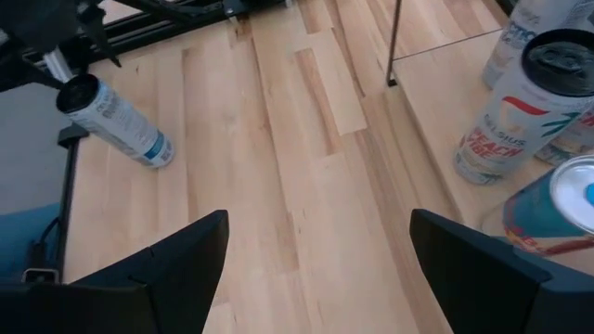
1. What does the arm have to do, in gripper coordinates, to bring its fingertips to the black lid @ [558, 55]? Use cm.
16.1 to the right, 5.6 up and 11.3 forward
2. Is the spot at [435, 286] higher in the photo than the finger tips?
no
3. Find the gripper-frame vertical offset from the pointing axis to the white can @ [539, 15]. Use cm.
9.0 up
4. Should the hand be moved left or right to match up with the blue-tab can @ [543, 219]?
right
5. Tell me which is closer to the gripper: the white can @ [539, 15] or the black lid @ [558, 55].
black lid
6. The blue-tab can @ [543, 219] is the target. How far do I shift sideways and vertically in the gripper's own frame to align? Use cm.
15.3 to the right and 4.4 down
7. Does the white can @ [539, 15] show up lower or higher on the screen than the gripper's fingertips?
higher
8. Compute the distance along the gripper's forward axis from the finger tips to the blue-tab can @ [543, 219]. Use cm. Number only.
7.7
